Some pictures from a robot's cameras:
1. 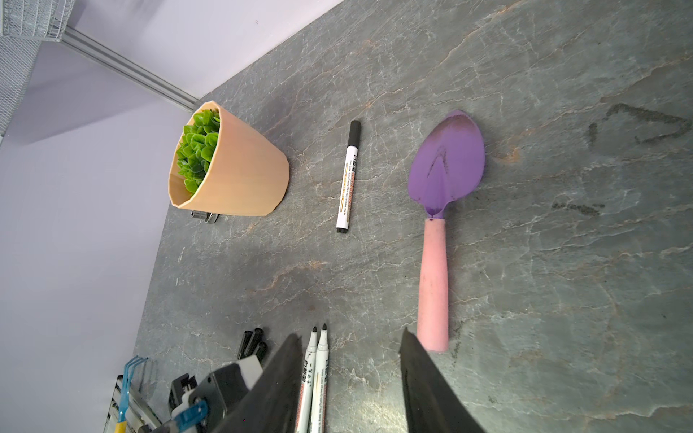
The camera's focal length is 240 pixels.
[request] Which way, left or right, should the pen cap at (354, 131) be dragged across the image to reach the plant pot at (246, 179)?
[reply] left
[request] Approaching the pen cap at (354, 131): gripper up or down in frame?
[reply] up
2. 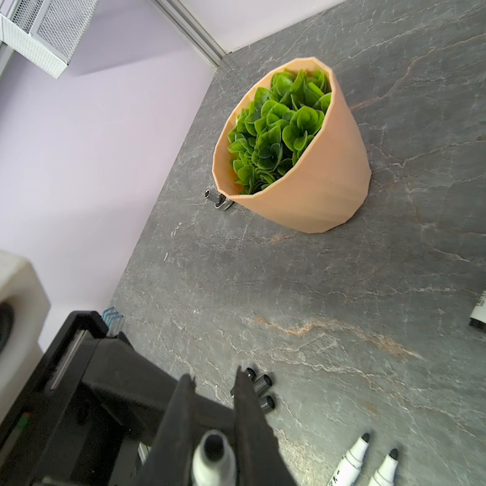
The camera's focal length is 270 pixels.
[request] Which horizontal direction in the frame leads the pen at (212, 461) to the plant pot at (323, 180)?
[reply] right
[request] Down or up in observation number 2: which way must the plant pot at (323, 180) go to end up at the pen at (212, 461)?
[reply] down
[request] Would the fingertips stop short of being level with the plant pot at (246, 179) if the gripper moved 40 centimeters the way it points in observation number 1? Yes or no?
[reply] no
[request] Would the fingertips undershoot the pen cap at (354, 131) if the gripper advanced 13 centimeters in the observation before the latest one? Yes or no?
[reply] yes
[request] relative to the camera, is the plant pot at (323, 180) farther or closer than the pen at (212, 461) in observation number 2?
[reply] farther
